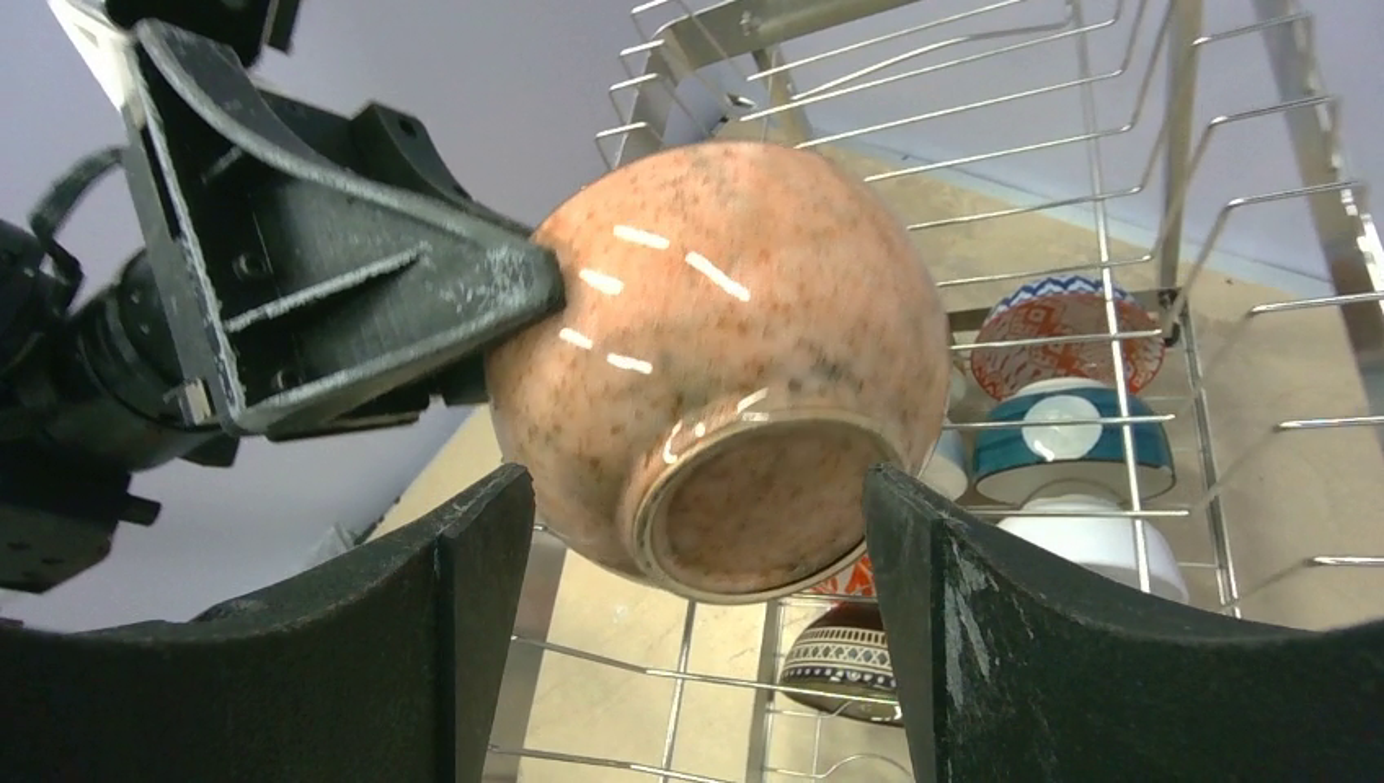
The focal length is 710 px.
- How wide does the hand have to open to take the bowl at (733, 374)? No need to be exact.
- About 9 cm, judging by the image.
